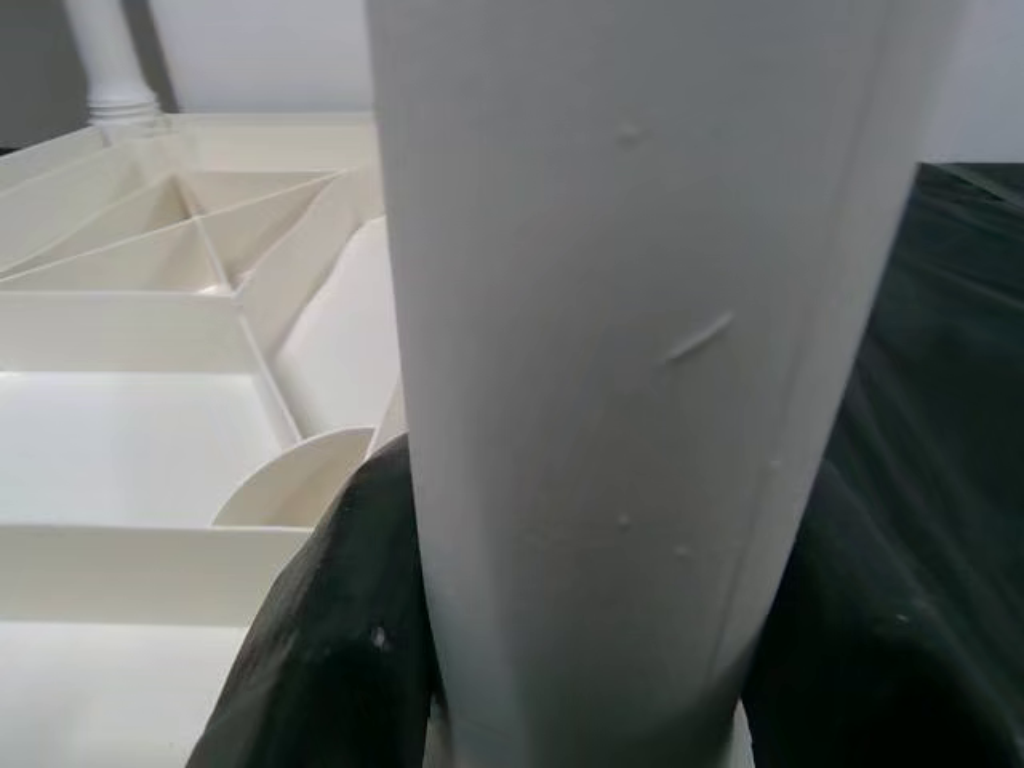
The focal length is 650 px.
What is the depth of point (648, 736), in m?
0.060
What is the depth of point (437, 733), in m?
0.067
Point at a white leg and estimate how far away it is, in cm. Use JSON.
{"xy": [122, 100], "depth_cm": 47.0}
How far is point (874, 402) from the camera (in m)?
0.252
